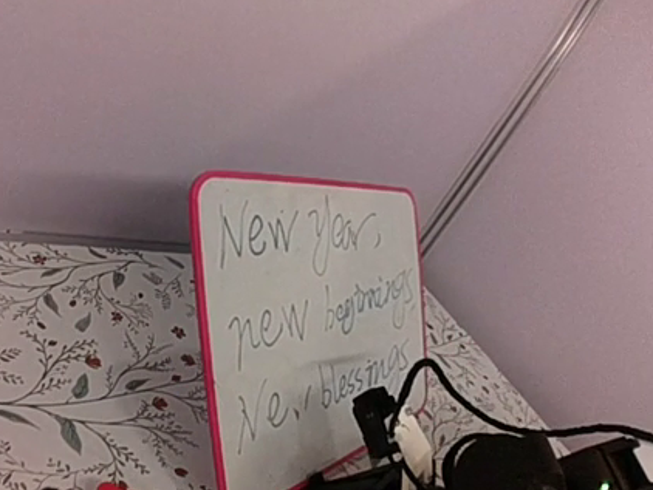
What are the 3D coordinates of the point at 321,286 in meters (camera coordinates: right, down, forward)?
(-0.005, 0.038, 0.483)

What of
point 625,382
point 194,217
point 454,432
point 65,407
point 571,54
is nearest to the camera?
point 194,217

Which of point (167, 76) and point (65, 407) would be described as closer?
point (65, 407)

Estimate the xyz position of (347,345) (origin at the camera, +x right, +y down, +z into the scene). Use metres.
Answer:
(0.021, 0.099, 0.516)

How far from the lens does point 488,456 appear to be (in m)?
0.320

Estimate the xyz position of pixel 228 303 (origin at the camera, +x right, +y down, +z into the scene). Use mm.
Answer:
(-73, 43, 384)

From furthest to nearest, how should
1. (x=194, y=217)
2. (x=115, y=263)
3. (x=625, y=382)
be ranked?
(x=625, y=382)
(x=115, y=263)
(x=194, y=217)

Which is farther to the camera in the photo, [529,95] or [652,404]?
[529,95]

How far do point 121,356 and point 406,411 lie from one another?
0.274 metres

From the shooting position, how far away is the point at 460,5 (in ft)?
2.343

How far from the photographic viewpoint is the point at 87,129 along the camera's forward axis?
52.0cm

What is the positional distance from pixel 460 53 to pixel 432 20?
10.0 centimetres

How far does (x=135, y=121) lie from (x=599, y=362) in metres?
0.839

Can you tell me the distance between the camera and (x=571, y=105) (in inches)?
36.12

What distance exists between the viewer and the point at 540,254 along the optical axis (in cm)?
94.5

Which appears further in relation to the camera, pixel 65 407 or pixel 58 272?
pixel 58 272

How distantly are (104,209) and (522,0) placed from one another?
72.6 cm

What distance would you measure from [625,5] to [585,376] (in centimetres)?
70.5

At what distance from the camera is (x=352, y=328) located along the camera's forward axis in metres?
0.524

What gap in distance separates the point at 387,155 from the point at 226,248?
520mm

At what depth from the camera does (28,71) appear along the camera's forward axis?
1.437 feet

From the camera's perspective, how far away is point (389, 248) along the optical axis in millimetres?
589

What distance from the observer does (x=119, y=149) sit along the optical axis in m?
0.561
